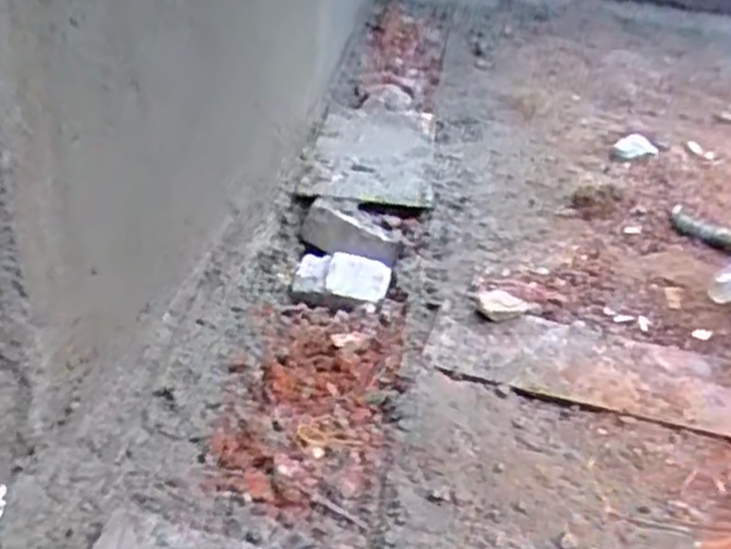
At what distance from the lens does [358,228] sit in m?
1.379

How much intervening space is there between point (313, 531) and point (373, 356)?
1.062 ft

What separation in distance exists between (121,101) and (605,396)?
2.213 ft

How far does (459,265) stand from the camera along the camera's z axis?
1273mm

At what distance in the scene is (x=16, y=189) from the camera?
0.502 m

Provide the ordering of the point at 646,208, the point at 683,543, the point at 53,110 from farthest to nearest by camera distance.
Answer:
1. the point at 646,208
2. the point at 683,543
3. the point at 53,110

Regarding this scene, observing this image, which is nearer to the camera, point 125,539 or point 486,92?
point 125,539

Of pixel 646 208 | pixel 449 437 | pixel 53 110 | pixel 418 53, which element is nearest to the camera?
pixel 53 110

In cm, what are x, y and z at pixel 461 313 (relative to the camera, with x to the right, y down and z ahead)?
(14.2, 5.8, 107.9)

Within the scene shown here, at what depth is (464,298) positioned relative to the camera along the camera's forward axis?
3.740ft

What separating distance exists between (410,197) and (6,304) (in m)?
1.004

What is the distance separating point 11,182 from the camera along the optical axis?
1.617ft

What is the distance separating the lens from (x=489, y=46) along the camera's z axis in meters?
2.581

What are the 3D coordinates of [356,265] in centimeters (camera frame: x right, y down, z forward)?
(-1.5, -1.5, 125.2)

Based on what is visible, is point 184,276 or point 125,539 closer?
point 125,539

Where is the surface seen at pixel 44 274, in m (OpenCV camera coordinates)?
(-0.245, 0.000, 0.557)

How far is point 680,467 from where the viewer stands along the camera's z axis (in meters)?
0.843

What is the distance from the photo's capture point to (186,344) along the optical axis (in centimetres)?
90.8

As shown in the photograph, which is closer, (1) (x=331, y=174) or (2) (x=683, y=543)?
(2) (x=683, y=543)

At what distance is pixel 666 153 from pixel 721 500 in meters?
0.988

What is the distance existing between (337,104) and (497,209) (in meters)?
0.593

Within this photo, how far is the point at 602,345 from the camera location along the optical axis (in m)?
1.025

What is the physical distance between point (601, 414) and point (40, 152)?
0.708 meters
